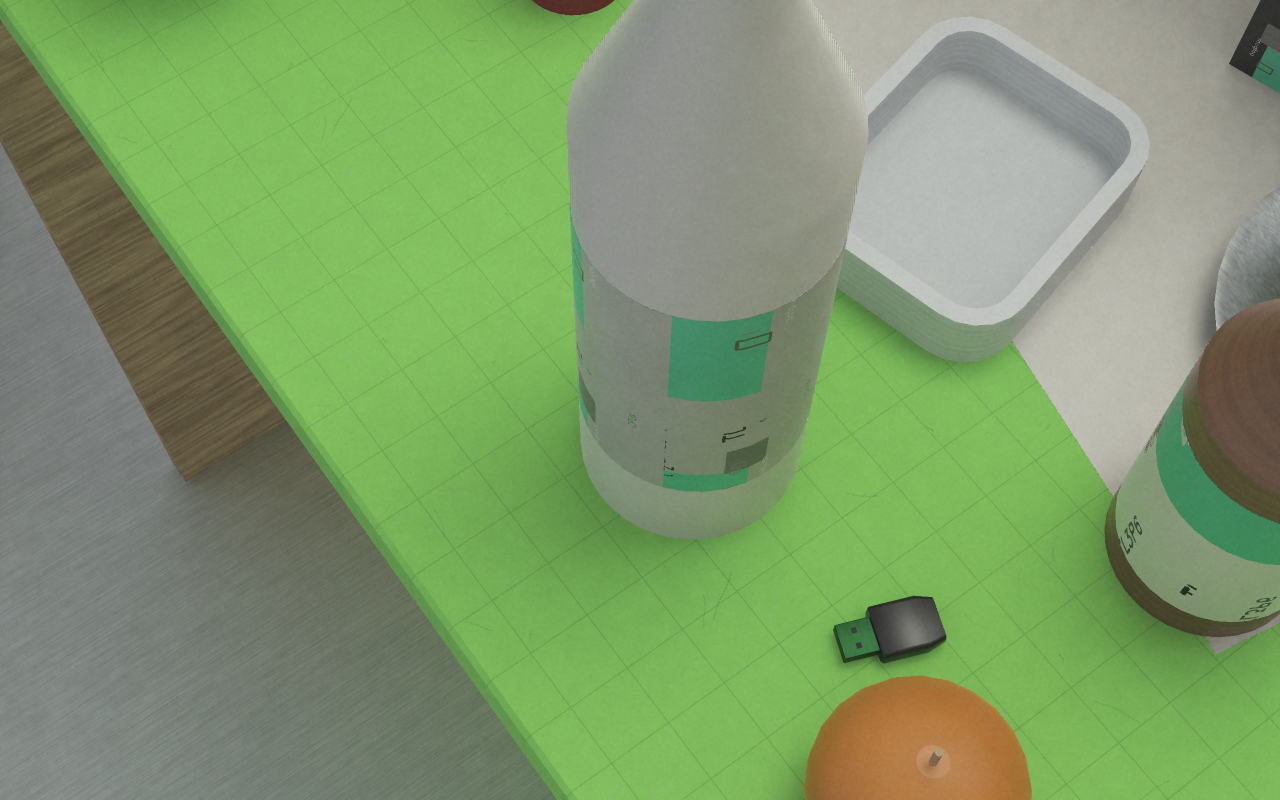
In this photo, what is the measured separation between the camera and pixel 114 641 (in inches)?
52.24

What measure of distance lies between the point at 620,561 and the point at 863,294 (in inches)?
5.15

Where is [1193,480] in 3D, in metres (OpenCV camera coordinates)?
(0.160, 0.023, 0.516)

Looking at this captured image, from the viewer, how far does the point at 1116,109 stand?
64.4cm

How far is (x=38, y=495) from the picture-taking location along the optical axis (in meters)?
1.379

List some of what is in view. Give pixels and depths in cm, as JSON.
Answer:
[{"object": "plug", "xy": [892, 631], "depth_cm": 57.5}]

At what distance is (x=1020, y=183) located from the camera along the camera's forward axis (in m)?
0.658

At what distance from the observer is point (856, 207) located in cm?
65.3

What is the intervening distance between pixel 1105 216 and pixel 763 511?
0.537 feet

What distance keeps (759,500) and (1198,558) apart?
138 millimetres

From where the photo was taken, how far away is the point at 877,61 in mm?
686

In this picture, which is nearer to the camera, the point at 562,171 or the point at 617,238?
the point at 617,238

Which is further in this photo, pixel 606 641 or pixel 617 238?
pixel 606 641

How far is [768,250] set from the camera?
435 millimetres

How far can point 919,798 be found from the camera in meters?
0.498

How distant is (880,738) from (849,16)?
0.310m

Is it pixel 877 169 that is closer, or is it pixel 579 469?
pixel 579 469

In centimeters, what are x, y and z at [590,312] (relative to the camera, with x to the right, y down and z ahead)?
(-1.4, -2.4, 49.6)
